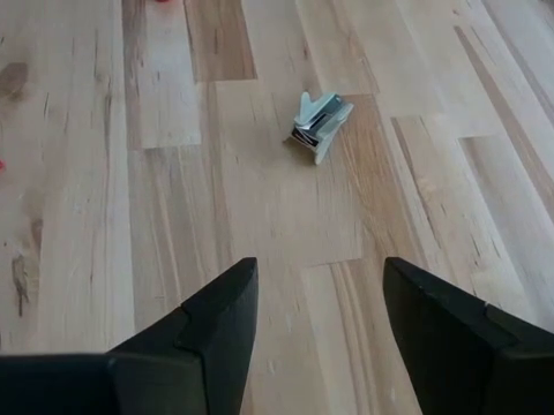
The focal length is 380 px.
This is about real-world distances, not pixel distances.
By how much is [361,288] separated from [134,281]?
122mm

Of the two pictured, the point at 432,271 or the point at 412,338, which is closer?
the point at 412,338

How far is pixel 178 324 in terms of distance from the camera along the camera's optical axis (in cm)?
6.8

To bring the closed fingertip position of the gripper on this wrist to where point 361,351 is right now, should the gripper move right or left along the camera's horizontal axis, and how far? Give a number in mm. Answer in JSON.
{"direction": "right", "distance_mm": 30}

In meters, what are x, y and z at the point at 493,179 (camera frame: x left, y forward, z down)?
(-0.150, 0.252, -0.020)

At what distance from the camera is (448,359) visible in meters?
0.071

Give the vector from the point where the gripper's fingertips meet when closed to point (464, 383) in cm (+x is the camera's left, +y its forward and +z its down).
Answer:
(-1.9, -4.3, 1.3)

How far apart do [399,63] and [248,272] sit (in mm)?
252

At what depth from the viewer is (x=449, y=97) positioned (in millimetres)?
278

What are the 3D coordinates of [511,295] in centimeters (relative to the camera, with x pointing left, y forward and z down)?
(-14.1, 21.7, 5.3)

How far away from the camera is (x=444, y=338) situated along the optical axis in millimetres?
72

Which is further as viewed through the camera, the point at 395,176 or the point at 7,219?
the point at 395,176

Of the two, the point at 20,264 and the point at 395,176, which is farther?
the point at 395,176

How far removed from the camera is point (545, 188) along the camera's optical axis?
254mm

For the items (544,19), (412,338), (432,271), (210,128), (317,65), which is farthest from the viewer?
(544,19)

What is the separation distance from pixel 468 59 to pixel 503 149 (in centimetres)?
8.7

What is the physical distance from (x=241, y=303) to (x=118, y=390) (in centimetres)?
4.7

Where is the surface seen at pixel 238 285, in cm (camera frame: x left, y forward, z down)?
(0.9, 8.6, 1.8)

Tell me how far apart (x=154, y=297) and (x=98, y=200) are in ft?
0.213

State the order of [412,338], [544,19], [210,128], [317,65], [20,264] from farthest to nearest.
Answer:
[544,19] → [317,65] → [210,128] → [20,264] → [412,338]

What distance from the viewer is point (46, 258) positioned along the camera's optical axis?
0.195 m

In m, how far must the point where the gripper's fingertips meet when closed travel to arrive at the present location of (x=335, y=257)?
0.108

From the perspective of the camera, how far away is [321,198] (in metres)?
0.229

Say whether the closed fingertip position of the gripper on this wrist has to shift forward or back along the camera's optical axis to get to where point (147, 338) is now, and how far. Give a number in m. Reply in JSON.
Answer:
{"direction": "back", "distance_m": 0.045}

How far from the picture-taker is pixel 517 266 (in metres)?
0.226

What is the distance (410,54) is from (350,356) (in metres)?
0.233

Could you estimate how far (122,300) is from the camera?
0.627 ft
